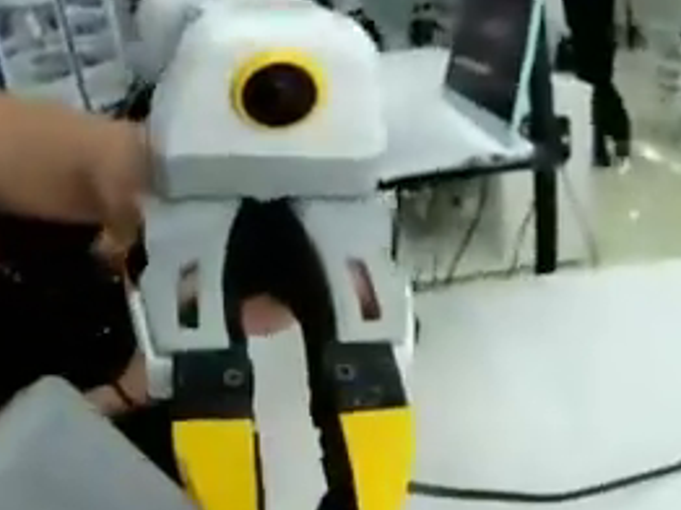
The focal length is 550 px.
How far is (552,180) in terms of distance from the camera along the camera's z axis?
717mm

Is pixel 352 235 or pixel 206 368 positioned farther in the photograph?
pixel 352 235

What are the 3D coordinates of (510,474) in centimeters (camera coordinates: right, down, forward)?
(12.5, 15.2, 35.7)

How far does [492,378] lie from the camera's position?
45.6 cm

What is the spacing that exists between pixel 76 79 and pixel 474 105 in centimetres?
251.3

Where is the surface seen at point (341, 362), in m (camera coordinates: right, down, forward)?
(0.000, 0.030, 0.151)

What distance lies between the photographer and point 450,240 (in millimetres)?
2303

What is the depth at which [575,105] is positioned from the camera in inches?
74.66

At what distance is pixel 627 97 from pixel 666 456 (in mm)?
5251

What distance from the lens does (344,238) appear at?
0.602ft

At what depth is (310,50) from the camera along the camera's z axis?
150 millimetres

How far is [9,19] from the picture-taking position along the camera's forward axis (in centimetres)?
197.0

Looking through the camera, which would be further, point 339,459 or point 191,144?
point 191,144

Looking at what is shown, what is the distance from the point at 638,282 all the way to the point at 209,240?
1.818ft

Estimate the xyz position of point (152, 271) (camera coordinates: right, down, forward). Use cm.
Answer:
(-5.7, 0.4, 16.1)

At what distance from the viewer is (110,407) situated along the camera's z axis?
66.5 centimetres

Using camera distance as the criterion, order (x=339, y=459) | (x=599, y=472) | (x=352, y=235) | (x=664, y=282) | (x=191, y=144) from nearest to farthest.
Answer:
(x=339, y=459), (x=191, y=144), (x=352, y=235), (x=599, y=472), (x=664, y=282)

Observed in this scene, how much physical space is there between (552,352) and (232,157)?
40.4 centimetres

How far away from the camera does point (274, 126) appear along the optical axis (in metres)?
0.162

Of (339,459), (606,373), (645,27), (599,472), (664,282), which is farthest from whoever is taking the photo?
(645,27)

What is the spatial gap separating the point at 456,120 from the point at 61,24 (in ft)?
8.281

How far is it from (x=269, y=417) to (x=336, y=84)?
1.148ft

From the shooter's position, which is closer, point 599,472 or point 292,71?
point 292,71
